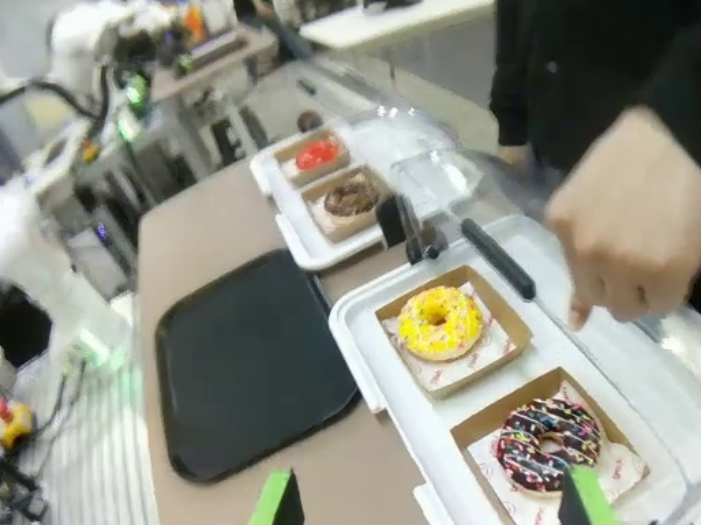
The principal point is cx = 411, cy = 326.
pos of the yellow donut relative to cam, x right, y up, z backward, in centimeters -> (3.2, 0.5, -55.4)
